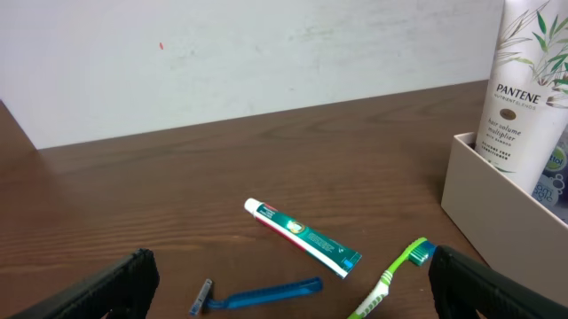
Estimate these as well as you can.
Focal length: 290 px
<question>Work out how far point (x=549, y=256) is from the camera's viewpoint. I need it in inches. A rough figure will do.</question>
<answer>It's about 7 inches away.</answer>
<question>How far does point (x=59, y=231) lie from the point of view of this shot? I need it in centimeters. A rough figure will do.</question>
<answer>About 39 centimeters.</answer>
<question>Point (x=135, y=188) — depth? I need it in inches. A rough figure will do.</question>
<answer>Looks like 18 inches.</answer>
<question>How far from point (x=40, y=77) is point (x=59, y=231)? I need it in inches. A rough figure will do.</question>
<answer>roughly 14 inches</answer>
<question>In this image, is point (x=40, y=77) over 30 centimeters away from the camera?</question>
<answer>Yep</answer>
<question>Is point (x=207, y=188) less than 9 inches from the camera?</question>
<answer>Nope</answer>
